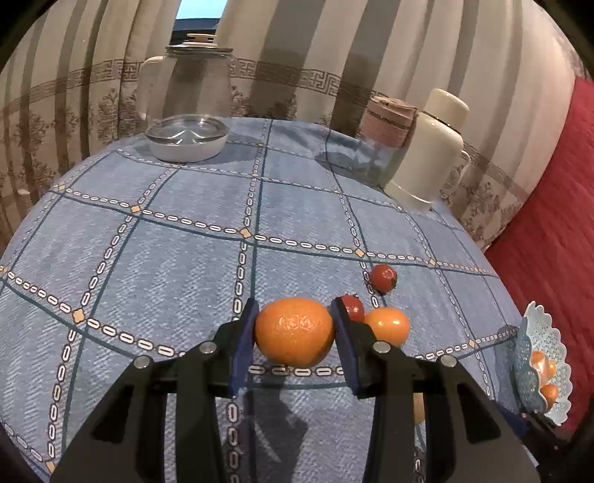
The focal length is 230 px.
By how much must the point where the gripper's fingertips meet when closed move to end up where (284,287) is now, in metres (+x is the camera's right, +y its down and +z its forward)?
(-0.008, 0.001, 0.063)

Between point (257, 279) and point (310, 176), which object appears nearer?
point (257, 279)

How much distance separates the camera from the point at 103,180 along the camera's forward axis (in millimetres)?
207

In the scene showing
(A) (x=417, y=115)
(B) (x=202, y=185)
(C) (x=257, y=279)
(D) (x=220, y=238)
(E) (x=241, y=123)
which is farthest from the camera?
(E) (x=241, y=123)

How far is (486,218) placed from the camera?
704mm

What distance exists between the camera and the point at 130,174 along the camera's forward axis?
0.239 m

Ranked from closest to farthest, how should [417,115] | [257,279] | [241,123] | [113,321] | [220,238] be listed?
[113,321], [257,279], [220,238], [417,115], [241,123]

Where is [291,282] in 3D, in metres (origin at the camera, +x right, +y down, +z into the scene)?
(-0.002, 0.033, 0.199)

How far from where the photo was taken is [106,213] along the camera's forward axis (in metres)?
0.179

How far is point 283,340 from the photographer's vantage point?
0.096m

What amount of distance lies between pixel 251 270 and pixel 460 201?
2.774 ft

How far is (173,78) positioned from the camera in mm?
243

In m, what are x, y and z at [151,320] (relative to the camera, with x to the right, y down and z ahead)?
(-0.102, 0.055, 0.134)

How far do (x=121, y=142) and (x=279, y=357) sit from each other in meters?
0.453

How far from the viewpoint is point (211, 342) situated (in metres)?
0.080

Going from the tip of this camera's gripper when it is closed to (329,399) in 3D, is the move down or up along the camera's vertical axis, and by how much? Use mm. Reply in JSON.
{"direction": "down", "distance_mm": 72}

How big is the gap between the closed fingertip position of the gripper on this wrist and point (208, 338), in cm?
6.7

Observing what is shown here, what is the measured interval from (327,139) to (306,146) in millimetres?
56

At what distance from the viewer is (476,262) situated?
1.069ft

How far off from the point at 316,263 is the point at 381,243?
0.104 meters

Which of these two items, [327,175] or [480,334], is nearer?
[480,334]

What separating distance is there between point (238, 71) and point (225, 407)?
1.881ft

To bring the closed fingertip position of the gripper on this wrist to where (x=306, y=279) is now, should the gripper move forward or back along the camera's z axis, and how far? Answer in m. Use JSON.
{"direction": "forward", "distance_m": 0.076}

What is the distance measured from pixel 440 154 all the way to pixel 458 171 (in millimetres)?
321

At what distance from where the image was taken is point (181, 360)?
68mm

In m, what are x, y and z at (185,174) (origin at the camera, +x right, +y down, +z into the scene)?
(-0.151, -0.097, 0.280)

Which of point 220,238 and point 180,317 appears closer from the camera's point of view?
point 180,317
